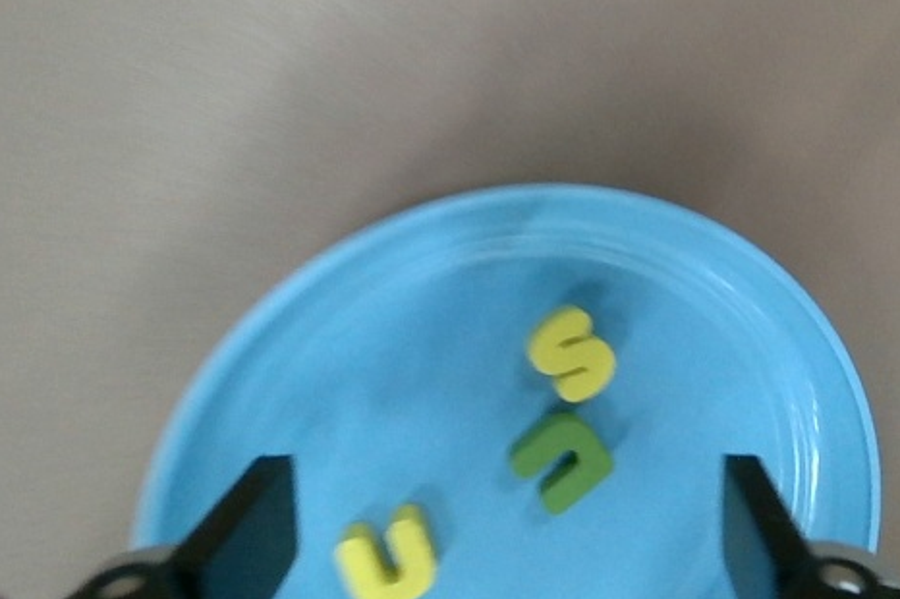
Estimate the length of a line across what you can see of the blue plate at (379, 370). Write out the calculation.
Actual span ~ 18.2 cm
Edge pixels: (176, 415), (868, 415)
Span in pixels = 868 - 176 = 692 px
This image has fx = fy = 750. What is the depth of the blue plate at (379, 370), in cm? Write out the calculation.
Depth = focal length * actual span / span in pixels = 750 * 18.2 / 692 = 19.7 cm
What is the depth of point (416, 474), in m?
0.207
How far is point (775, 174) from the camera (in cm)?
22.7
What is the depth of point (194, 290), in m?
0.197
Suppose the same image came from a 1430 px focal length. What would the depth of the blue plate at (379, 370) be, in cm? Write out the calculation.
Depth = focal length * actual span / span in pixels = 1430 * 18.2 / 692 = 37.6 cm
